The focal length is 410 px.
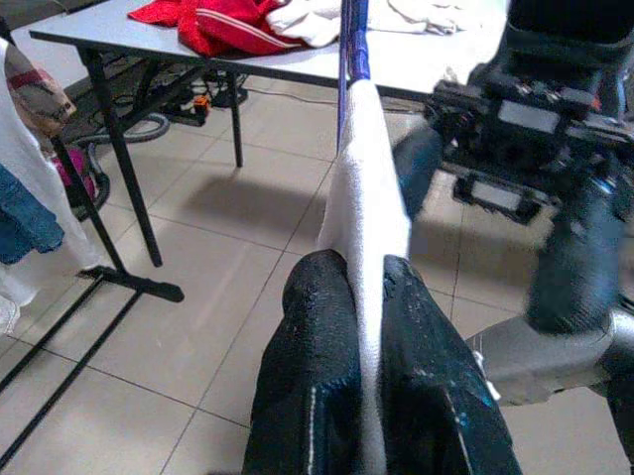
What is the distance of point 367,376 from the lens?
0.07m

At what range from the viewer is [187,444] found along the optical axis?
2.880ft

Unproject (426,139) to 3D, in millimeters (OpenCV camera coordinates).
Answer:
(41, -37, 152)

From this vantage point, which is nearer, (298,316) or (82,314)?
(298,316)

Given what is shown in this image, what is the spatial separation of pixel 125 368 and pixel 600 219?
107.4 centimetres

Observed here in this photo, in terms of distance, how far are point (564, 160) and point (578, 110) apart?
0.02m

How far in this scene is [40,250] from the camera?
69.0cm

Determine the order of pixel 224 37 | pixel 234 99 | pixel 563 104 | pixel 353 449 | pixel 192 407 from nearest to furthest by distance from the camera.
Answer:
pixel 353 449 < pixel 563 104 < pixel 224 37 < pixel 192 407 < pixel 234 99

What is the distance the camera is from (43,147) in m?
0.71

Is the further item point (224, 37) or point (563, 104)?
point (224, 37)

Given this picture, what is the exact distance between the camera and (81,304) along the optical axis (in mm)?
1093

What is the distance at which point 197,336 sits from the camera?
1052 mm

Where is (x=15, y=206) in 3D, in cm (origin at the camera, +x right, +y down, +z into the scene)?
(-48.7, -5.0, 65.1)

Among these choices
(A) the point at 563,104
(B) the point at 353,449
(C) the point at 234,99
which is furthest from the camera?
(C) the point at 234,99

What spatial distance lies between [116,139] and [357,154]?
99.2 centimetres

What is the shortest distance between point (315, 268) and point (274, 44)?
73.2 cm

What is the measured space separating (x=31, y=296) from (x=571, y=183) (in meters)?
0.98

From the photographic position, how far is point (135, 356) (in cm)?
100.2

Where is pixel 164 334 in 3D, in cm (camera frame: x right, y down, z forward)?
(-39.8, 25.5, 104.8)

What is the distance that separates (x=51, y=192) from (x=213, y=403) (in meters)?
0.57

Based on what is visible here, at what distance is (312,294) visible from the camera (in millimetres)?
67

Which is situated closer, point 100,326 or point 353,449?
point 353,449

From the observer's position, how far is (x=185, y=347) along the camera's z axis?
3.375 feet
